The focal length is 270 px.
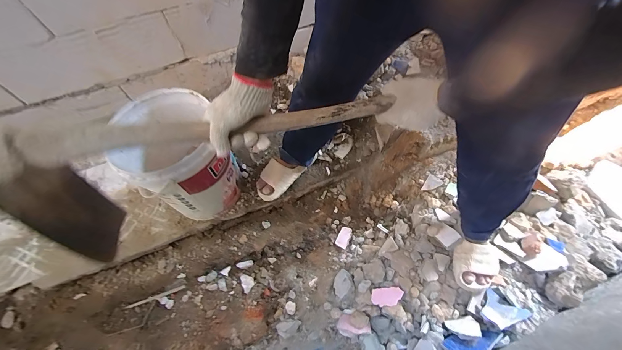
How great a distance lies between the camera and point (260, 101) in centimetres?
44.2

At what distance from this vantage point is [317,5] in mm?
574

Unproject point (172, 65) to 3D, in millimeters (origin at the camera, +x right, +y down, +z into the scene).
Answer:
(-536, -423, 1046)

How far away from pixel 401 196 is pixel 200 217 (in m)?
0.738

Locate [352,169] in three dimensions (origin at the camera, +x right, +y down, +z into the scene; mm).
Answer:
(162, -23, 1054)

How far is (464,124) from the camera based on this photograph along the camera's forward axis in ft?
2.090

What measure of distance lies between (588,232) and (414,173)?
62.6cm

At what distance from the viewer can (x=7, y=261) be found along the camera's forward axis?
0.927 metres

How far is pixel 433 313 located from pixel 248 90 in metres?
0.854

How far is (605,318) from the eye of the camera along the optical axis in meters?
0.665

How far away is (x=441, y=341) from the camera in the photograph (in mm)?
797

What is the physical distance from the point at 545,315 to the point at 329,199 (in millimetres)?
757

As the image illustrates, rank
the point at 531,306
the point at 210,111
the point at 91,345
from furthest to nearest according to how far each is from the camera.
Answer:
the point at 91,345 > the point at 531,306 > the point at 210,111

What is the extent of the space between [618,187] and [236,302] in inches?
69.97

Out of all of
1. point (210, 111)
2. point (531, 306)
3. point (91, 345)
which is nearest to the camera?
point (210, 111)

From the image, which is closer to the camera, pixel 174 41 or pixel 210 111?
pixel 210 111

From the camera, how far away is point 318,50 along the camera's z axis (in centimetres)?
60.7

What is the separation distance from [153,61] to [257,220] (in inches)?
28.00

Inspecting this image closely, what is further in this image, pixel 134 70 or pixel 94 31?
pixel 134 70

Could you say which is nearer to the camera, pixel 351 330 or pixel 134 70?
pixel 351 330

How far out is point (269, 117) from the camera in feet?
1.559

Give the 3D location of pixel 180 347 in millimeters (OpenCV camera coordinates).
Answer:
(-452, 599, 937)

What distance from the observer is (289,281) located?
1.009m
